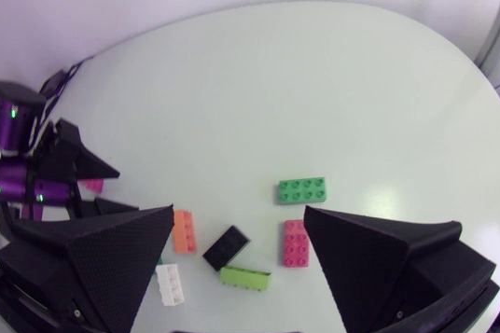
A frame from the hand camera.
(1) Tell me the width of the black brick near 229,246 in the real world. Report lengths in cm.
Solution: roughly 3.2 centimeters
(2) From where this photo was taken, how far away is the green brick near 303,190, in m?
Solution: About 0.271 meters.
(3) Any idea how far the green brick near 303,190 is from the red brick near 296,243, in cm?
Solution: Approximately 7.1 centimeters.
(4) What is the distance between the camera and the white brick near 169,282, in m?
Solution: It's roughly 0.251 meters from the lens.
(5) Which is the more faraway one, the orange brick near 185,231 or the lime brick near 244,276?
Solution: the orange brick
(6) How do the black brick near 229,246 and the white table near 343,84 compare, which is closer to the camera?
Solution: The black brick is closer to the camera.
